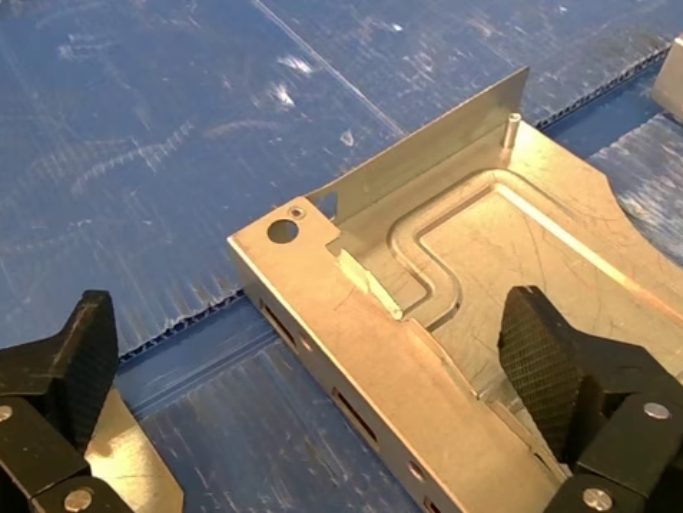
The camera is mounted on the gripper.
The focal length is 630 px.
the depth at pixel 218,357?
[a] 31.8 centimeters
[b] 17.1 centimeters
[b]

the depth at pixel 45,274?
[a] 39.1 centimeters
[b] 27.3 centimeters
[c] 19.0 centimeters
[c]

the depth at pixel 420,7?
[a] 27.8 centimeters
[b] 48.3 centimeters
[a]

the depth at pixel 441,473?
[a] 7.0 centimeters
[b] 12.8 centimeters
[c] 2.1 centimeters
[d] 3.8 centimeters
[b]

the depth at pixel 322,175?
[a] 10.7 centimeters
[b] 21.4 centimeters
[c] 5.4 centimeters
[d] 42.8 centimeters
[b]

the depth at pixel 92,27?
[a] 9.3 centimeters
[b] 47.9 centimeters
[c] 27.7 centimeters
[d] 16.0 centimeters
[c]

